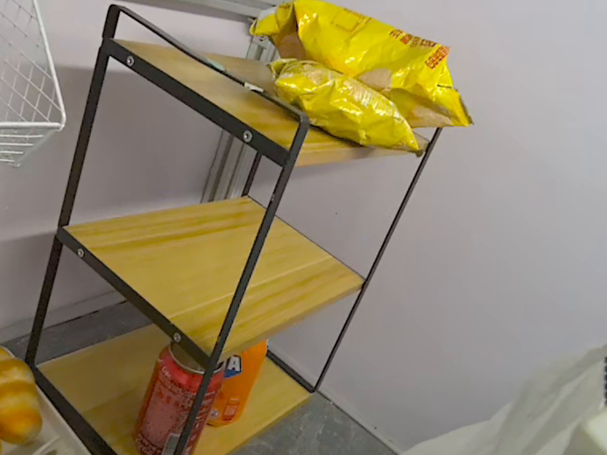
Of the two, the surface at column 412, row 264 and the surface at column 127, row 430, the one nearest the camera is the surface at column 127, row 430.
Straight-line distance, the surface at column 152, row 230 to the surface at column 169, row 195: 24.1 centimeters.
In this image, the depth of the surface at column 243, row 171 is roughly 88.8 centimeters.
Of the surface at column 169, row 195 and the surface at column 530, row 59, the one sitting further away is the surface at column 169, row 195.
